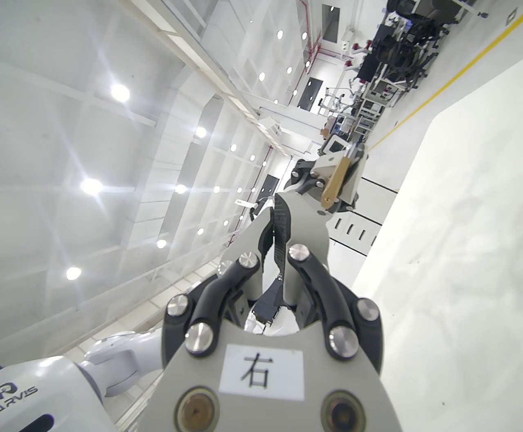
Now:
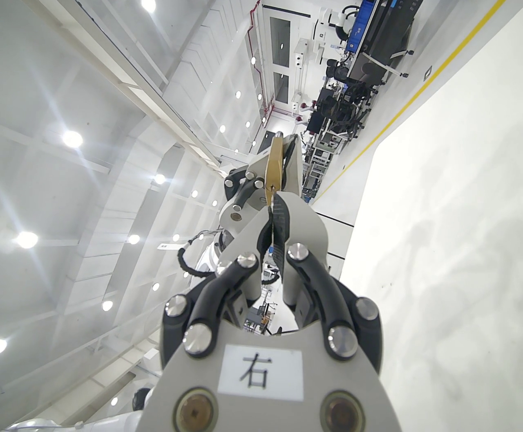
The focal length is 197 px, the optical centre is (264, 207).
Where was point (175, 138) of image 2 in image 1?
[214, 89]
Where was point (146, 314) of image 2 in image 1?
[191, 254]
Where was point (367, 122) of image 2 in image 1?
[431, 69]
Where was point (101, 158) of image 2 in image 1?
[147, 111]
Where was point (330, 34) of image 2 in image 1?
out of view
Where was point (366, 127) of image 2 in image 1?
[429, 76]
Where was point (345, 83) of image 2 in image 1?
[409, 19]
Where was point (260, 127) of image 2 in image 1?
[303, 73]
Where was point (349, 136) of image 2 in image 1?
[408, 86]
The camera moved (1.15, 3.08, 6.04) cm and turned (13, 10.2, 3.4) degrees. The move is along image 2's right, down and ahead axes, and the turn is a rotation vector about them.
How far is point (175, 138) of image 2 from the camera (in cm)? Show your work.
Match in image 1: (214, 89)
Lens distortion: small
With the camera's turn undone = (214, 89) rotated by (-13, -10.2, -3.4) degrees = (176, 142)
Parallax in y = 142 - 138 = 4 px, too small to triangulate
Depth ≈ 408.4 cm
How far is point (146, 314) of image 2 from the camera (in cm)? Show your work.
Match in image 1: (191, 254)
Lens distortion: too large to triangulate
Depth ≈ 467.3 cm
